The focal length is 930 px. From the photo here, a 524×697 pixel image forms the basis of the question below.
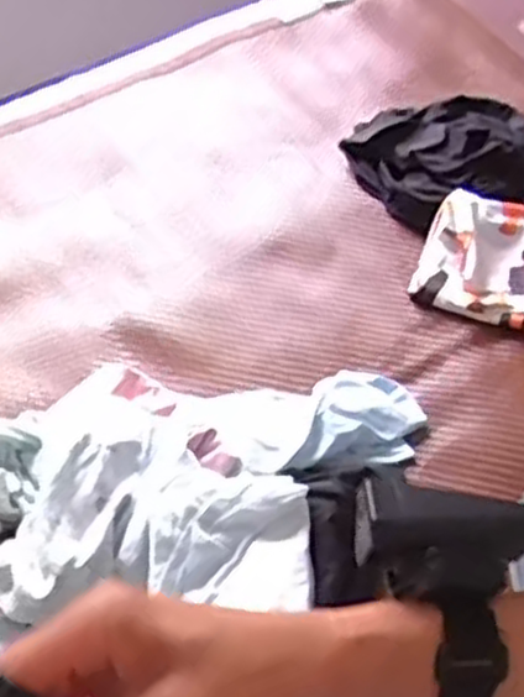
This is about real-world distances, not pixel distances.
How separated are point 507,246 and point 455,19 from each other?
0.506 metres

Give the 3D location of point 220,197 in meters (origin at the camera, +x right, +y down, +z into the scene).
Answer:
(-0.055, -0.212, 1.369)

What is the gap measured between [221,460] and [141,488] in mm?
94

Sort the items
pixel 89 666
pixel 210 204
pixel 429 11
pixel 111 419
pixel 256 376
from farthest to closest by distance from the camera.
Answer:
pixel 429 11, pixel 210 204, pixel 256 376, pixel 111 419, pixel 89 666

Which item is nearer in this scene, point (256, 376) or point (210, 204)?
point (256, 376)

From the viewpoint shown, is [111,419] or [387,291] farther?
[387,291]

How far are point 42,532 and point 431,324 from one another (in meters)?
0.543

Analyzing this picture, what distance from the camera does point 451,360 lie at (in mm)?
1156

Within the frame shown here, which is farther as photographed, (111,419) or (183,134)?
(183,134)

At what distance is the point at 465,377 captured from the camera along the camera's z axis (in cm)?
113.1

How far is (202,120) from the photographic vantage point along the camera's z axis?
1.465m

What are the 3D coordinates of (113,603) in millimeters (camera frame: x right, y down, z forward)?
(-49, 85, 309)

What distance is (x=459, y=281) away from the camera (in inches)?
47.07

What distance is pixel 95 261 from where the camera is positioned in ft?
4.347

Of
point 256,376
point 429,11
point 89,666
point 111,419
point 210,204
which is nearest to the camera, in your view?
point 89,666

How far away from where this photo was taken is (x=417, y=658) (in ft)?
1.072

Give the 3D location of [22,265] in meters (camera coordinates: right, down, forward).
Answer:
(-0.323, -0.110, 1.343)

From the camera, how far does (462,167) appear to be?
1.316 metres

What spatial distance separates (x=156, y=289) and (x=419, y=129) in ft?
1.444

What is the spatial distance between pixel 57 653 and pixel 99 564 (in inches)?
27.19

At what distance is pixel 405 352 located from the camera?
46.36 inches

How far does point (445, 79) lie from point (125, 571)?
0.961m

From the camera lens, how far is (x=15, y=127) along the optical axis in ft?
4.894
